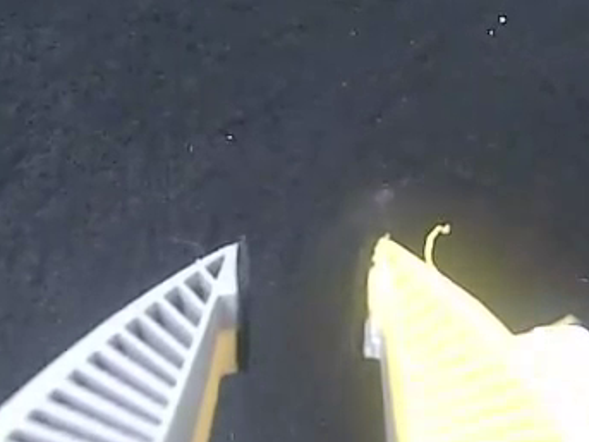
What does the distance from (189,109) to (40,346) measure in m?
0.073

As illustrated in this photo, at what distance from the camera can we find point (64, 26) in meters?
0.227

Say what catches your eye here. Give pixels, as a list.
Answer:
- plug (576,375)

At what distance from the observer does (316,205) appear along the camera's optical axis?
0.206 m

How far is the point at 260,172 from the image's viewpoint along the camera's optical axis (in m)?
0.209

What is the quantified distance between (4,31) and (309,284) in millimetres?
116

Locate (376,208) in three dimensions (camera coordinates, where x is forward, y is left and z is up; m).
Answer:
(0.206, -0.022, 0.003)

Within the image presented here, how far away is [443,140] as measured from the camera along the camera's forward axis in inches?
8.50

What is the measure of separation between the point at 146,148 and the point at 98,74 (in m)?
0.029

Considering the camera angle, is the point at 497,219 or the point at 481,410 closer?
the point at 481,410

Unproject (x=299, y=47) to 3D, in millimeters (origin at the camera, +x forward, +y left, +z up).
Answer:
(228, -1, 51)

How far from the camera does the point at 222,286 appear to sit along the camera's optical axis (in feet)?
0.369

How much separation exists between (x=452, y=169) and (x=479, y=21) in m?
0.054

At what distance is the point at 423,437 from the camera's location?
0.267ft

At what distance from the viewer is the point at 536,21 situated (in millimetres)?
236

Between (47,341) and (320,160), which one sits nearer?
(47,341)

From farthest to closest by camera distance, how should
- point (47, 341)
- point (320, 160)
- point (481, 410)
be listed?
point (320, 160)
point (47, 341)
point (481, 410)

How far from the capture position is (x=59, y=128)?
21.2 cm
